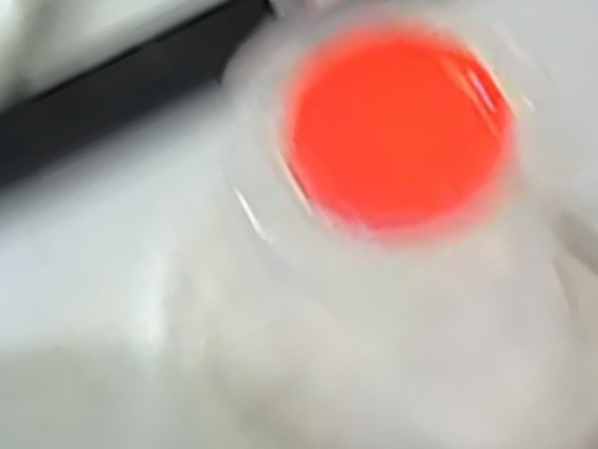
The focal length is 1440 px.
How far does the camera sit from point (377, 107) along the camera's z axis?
0.538 ft

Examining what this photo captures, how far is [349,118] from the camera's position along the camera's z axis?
163 millimetres

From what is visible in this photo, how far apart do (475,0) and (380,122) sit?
0.100 meters

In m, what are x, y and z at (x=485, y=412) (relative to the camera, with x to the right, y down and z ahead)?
(0.027, 0.027, 0.213)

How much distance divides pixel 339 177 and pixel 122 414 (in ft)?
0.221

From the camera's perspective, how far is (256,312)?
8.51 inches

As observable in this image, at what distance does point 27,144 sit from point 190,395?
5.4 centimetres

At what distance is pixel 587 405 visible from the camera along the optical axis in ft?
0.701

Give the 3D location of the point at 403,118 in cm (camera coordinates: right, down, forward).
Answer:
(1.2, -1.2, 16.3)

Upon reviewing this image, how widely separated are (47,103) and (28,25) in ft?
0.051

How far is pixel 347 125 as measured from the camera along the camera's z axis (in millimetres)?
163

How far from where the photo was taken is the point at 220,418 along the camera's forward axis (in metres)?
0.211

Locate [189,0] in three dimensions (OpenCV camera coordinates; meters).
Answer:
(-0.019, -0.039, 0.247)

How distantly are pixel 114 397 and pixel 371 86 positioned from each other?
0.073 m

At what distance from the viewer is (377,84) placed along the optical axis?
165 mm

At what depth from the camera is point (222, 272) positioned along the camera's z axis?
0.721 feet

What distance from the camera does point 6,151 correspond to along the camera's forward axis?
9.30 inches
